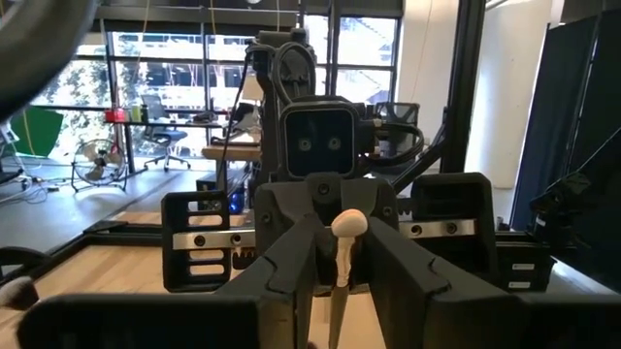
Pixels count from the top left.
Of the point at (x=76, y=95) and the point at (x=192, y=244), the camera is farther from the point at (x=76, y=95).
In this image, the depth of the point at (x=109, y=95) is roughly 4.10 meters.
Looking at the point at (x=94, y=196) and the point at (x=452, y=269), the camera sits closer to the point at (x=452, y=269).
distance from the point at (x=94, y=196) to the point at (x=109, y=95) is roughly 1.49 meters
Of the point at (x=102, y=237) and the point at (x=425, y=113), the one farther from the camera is the point at (x=425, y=113).
